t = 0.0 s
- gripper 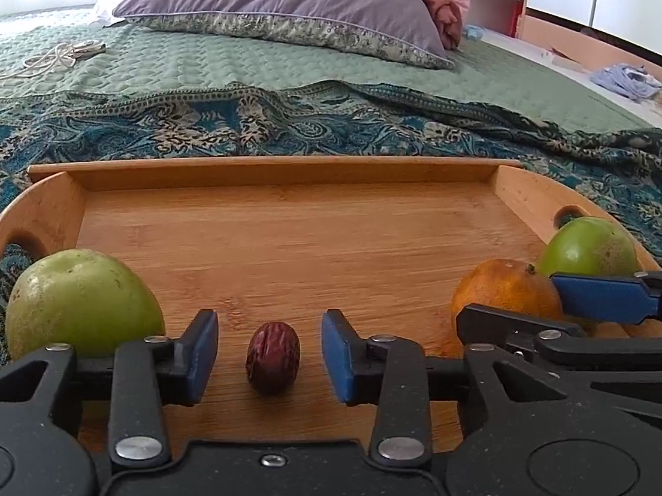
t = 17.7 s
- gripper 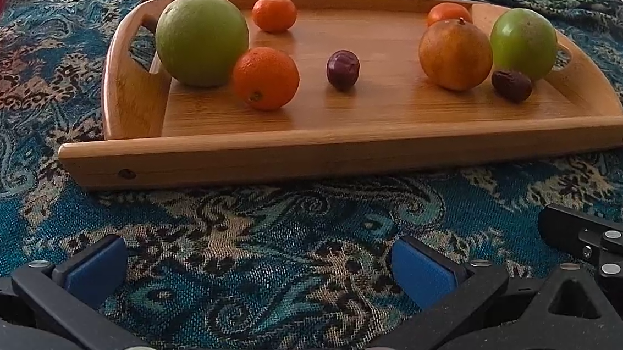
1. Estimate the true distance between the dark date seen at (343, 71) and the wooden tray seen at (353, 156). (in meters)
0.077
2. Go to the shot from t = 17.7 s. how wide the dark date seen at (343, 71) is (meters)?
0.021
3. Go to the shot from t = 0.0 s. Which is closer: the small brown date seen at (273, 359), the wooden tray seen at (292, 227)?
small brown date
